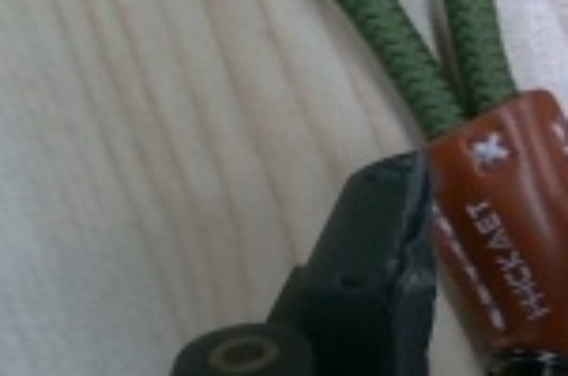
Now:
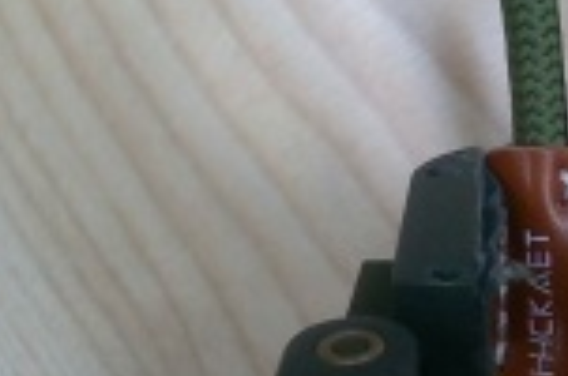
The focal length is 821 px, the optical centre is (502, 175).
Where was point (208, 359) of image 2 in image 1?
[255, 271]
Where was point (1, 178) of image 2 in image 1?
[79, 28]
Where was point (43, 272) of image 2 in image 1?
[103, 139]
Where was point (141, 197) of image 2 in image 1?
[222, 86]
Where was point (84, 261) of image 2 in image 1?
[149, 138]
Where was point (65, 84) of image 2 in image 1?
out of view
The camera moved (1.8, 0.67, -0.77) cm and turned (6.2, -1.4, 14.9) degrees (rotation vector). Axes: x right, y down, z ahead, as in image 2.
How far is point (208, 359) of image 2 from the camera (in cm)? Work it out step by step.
Match in image 1: (255, 271)
Lens distortion: small
Corrected for the turn = (255, 271) rotated by (-6.2, 1.4, -14.9) degrees = (316, 420)
Shift in x = 316 − 208 = 108 px
Pixels from centre = 316 − 502 = -186 px
Depth = (focal length × move right − pixels from centre × move ahead) / shift = (821 × 1.8 − (-186) × (-0.77)) / 108 = (1477.8 − 143.22) / 108 = 1334.58 / 108 = 12.4 cm
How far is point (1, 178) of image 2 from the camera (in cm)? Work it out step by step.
Match in image 1: (79, 28)
Lens distortion: small
Corrected for the turn = (79, 28) rotated by (-6.2, 1.4, -14.9) degrees = (95, 227)
Shift in x = 95 − 1 = 94 px
Pixels from centre = 95 − 502 = -407 px
Depth = (focal length × move right − pixels from centre × move ahead) / shift = (821 × 1.8 − (-407) × (-0.77)) / 94 = (1477.8 − 313.39) / 94 = 1164.41 / 94 = 12.4 cm
